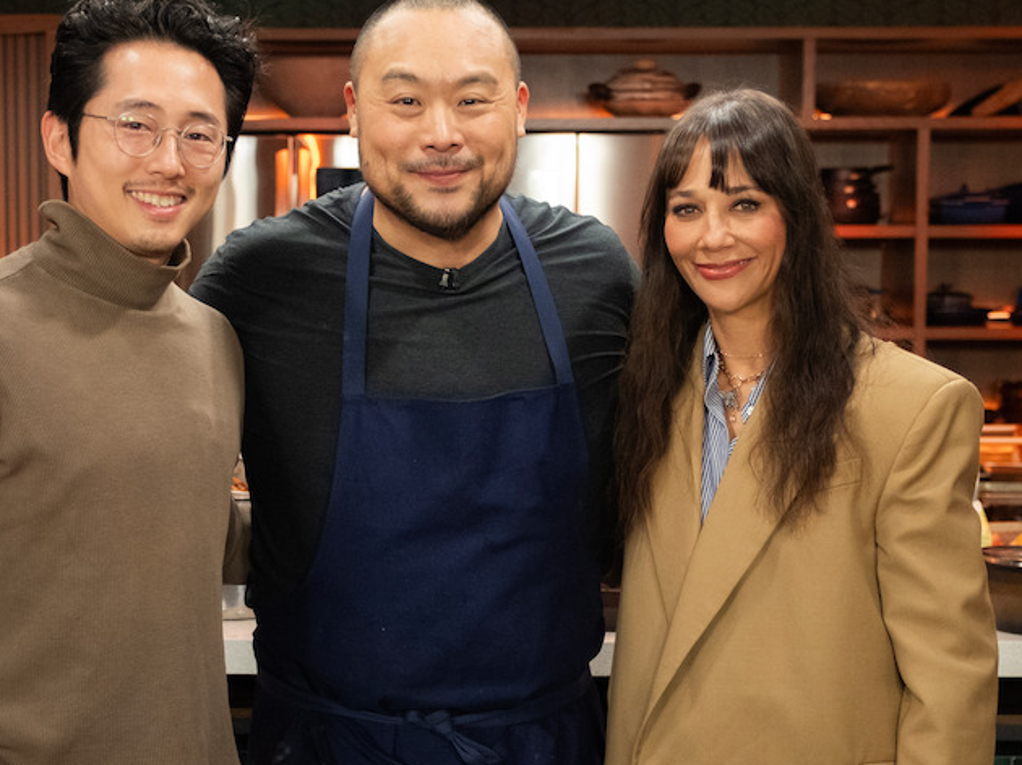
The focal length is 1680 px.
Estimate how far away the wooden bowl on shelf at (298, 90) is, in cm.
669.9
